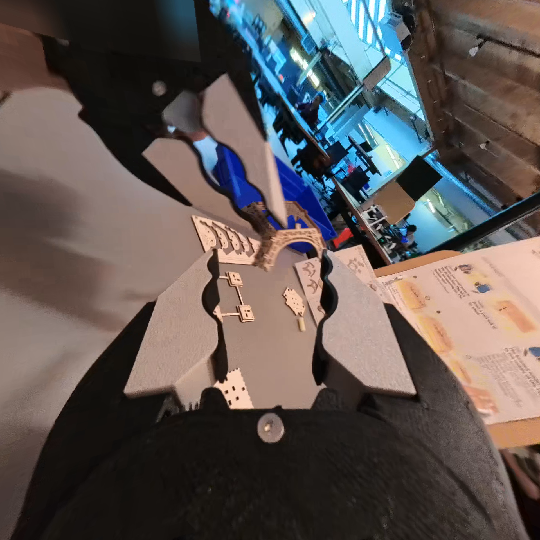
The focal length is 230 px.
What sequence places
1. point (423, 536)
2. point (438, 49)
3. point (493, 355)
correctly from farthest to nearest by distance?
point (438, 49)
point (493, 355)
point (423, 536)

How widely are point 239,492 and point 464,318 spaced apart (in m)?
0.528

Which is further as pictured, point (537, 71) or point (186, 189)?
point (537, 71)

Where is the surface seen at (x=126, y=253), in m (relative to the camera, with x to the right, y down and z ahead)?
(-0.161, -0.018, 0.253)

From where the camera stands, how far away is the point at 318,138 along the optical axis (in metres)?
3.964

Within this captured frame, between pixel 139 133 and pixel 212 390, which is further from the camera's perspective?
pixel 139 133

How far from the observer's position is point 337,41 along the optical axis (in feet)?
16.176

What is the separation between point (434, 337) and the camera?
16.43 inches

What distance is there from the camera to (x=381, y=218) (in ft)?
6.276

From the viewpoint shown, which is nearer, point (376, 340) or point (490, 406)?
point (376, 340)

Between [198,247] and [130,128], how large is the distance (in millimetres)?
222

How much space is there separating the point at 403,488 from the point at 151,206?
360mm

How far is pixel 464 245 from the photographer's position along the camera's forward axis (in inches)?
28.81

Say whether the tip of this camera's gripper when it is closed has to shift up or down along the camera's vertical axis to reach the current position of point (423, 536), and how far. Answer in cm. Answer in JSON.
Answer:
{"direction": "down", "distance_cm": 5.8}

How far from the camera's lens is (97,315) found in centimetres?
20.1

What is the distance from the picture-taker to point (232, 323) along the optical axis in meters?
0.309

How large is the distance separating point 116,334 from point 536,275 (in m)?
0.682

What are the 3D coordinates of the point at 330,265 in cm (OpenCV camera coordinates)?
(3.1, -0.3, 11.5)

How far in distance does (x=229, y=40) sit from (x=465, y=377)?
1.698 ft

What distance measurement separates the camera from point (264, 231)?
170 millimetres

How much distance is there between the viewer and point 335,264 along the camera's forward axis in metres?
0.113

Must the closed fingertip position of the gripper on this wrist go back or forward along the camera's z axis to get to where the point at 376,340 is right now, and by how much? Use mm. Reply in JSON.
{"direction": "back", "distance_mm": 79}

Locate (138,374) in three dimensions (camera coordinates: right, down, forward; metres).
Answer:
(-0.037, 0.029, 0.064)

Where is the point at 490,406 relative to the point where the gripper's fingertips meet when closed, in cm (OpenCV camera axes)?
(33.4, 22.1, 19.0)

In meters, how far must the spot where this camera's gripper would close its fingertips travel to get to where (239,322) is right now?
0.193

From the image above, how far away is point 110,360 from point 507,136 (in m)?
6.781

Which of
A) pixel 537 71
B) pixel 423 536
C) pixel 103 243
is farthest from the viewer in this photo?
pixel 537 71
